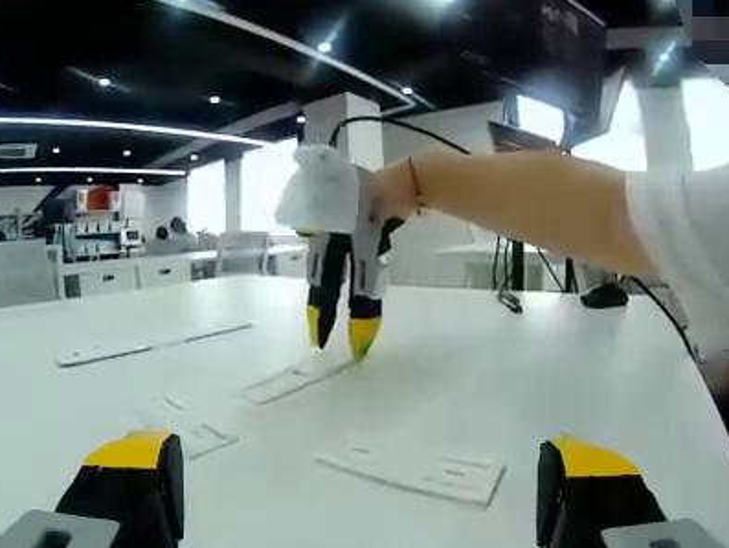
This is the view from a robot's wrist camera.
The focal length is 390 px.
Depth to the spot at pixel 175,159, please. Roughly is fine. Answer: Depth: 570 centimeters.
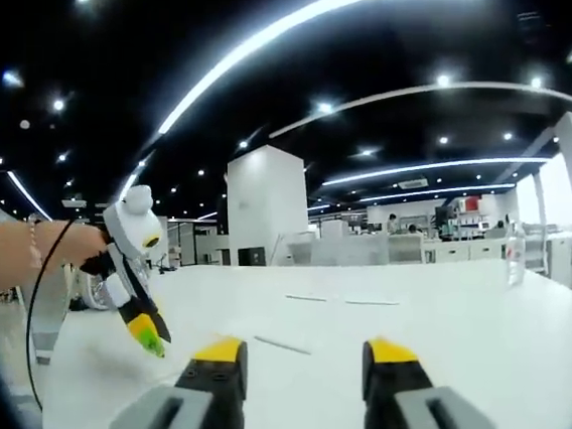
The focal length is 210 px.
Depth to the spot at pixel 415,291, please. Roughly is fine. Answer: Depth: 44 centimeters.
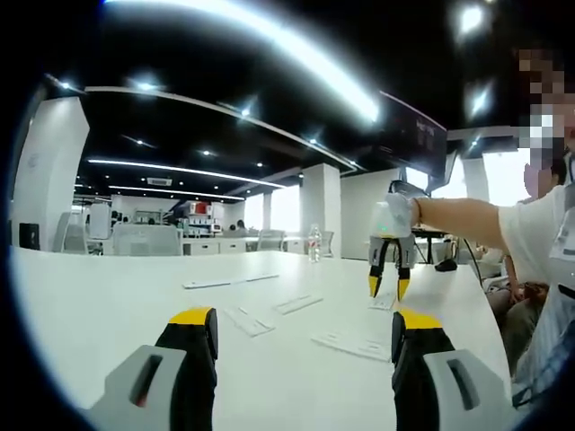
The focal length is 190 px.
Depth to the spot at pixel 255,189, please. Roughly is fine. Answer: Depth: 611 centimeters.
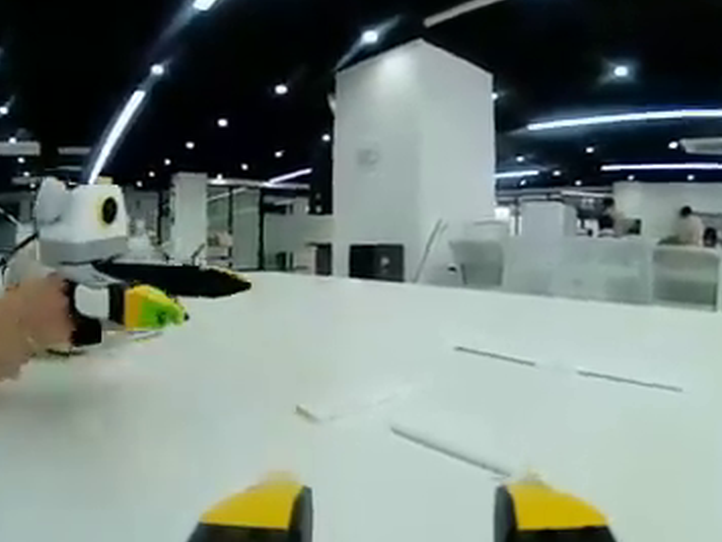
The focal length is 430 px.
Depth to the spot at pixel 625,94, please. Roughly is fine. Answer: Depth: 386 centimeters.
